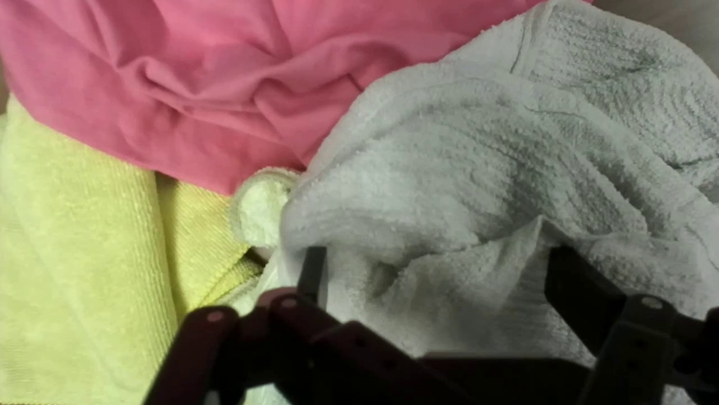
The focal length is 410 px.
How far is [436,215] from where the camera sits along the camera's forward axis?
0.15 meters

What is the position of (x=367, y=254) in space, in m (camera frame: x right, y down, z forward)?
(0.002, 0.019, 0.159)

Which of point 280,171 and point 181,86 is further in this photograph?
point 280,171

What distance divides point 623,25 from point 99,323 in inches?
10.79

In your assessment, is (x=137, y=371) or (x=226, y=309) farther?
(x=137, y=371)

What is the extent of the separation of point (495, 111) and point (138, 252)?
0.17 metres

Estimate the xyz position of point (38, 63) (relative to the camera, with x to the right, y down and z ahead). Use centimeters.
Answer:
(-13.0, -5.7, 16.6)

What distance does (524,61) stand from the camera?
0.606ft

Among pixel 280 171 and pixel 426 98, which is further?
pixel 280 171

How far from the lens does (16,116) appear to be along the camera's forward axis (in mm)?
176

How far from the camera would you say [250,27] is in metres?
0.17

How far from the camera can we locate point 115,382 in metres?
0.20

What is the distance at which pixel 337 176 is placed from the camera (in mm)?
150

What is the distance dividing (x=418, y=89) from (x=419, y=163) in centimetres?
3.0

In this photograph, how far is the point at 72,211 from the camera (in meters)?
0.18

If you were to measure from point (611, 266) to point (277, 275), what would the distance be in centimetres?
13.1

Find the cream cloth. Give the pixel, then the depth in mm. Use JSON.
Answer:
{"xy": [460, 163], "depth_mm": 149}

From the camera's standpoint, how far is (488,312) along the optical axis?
14.6cm
